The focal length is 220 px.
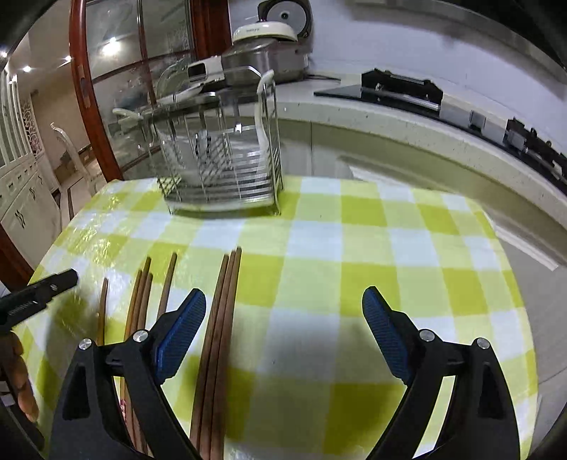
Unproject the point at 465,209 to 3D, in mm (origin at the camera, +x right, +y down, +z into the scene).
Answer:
(281, -38, 253)

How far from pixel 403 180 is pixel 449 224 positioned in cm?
14.7

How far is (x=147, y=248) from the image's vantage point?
23.7 centimetres

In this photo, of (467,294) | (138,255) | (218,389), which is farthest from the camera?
(138,255)

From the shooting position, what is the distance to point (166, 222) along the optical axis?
10.71 inches

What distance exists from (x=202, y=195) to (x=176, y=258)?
7.8 cm

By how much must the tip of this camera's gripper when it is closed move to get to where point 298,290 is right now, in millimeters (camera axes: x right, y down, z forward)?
(10, 14, 59)

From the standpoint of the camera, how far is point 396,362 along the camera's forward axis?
0.067m

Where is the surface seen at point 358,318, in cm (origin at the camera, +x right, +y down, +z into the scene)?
(6.0, 7.0, 16.3)

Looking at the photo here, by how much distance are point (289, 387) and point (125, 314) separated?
176 millimetres

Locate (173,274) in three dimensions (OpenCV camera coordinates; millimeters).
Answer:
(-118, 43, 207)

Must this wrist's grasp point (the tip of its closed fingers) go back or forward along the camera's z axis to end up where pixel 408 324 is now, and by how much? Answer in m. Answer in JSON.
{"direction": "back", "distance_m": 0.053}

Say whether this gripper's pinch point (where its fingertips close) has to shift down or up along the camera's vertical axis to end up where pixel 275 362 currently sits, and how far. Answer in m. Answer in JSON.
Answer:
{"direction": "down", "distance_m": 0.059}

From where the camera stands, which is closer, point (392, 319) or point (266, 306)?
point (392, 319)

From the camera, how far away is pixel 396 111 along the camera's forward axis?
29.7 centimetres

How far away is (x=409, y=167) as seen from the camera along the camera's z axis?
32.6 centimetres

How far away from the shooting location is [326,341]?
0.152 metres

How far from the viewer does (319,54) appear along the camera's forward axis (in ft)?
2.312

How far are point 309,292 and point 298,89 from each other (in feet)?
1.749

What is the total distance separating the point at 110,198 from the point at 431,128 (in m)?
0.605

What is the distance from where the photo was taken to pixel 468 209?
252mm

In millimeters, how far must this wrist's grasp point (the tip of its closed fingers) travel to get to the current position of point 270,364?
63

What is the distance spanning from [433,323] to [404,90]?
51.2cm

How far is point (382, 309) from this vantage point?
0.291ft

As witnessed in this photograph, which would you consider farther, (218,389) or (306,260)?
(306,260)

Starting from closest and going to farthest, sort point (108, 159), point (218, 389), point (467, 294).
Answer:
point (218, 389), point (467, 294), point (108, 159)
